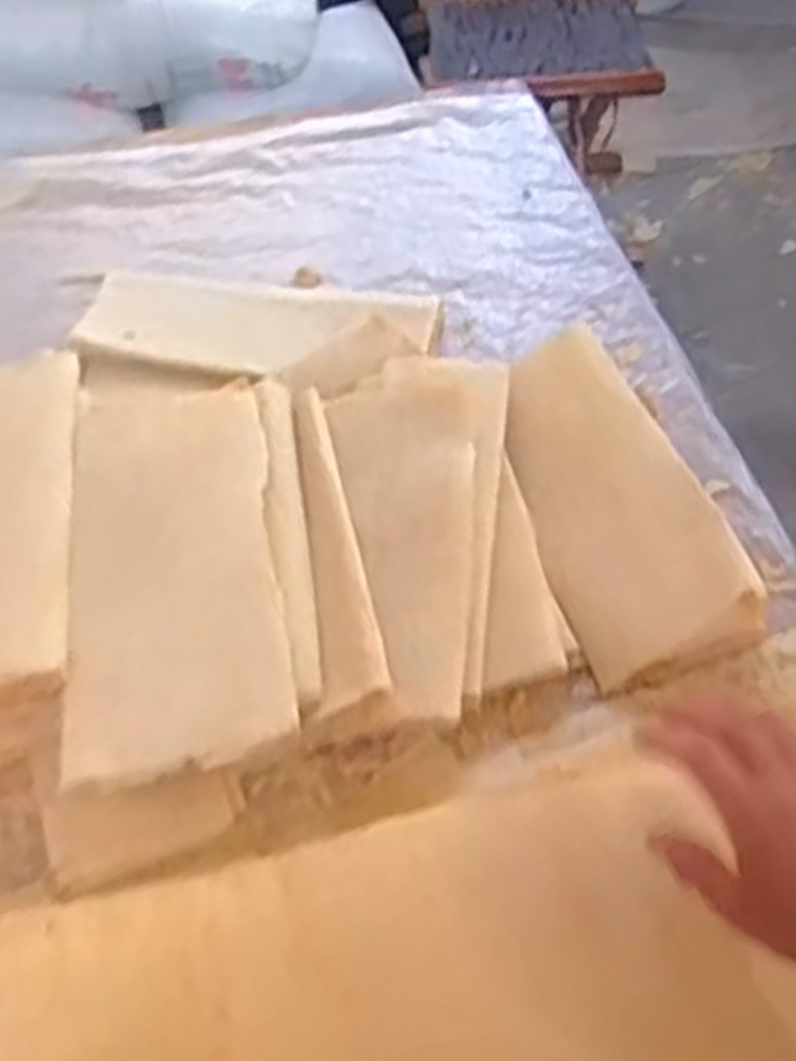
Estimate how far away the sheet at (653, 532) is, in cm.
77.0
